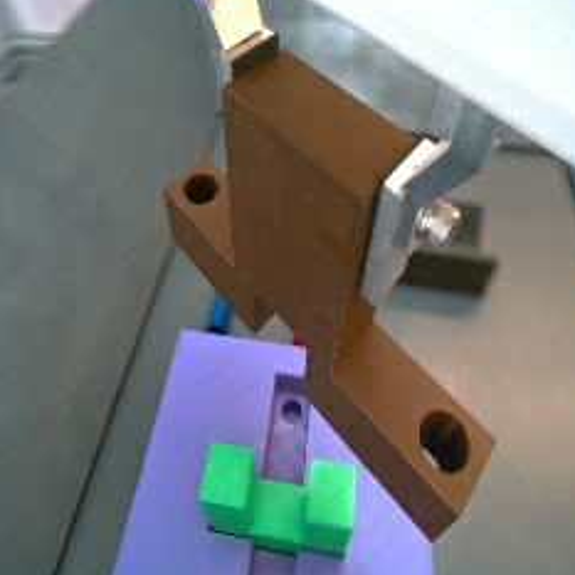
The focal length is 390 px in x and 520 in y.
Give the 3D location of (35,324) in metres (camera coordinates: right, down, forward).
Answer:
(-0.233, 0.026, 0.354)

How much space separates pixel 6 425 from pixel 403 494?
32.3 centimetres

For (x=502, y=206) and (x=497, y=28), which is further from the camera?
(x=502, y=206)

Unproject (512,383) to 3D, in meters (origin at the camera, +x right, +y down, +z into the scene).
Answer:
(0.237, 0.076, 0.405)

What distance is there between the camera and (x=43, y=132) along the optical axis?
0.400 metres

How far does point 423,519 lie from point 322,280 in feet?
0.301

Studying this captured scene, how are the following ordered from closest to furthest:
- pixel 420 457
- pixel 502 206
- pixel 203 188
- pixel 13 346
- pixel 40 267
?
pixel 420 457
pixel 203 188
pixel 13 346
pixel 40 267
pixel 502 206

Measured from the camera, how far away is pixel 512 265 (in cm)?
48.3

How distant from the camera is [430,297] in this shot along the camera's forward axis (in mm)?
461

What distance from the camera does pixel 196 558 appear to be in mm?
282

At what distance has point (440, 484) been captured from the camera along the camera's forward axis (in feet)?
0.491

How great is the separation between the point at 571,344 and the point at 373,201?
0.429 m

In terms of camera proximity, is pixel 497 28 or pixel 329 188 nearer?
pixel 497 28

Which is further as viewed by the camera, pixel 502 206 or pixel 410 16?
pixel 502 206

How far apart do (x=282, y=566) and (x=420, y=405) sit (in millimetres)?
191

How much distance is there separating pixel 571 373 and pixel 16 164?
58.9 centimetres

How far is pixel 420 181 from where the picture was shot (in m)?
0.104

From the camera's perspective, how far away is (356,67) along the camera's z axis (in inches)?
23.90

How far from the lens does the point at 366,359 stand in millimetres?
176

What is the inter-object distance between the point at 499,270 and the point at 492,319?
0.206 feet

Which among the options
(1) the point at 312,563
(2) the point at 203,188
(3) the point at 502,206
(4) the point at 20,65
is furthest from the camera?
(4) the point at 20,65

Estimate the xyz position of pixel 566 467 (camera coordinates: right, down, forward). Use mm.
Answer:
(263, 128, 362)

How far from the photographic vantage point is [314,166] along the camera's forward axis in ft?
0.395
